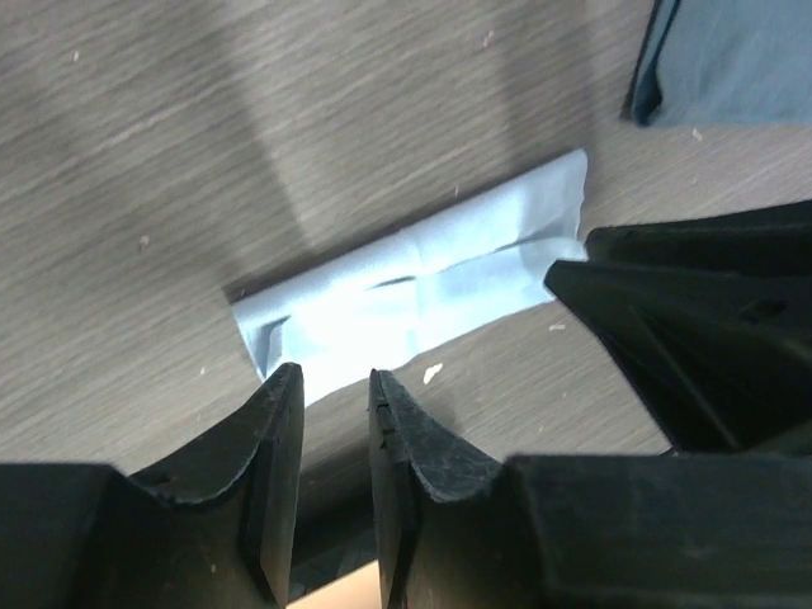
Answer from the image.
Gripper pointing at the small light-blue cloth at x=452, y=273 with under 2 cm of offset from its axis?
no
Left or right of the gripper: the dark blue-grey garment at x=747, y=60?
right
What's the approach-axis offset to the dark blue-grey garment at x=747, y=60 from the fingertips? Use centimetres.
11.5
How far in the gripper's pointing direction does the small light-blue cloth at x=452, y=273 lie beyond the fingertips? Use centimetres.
5.8
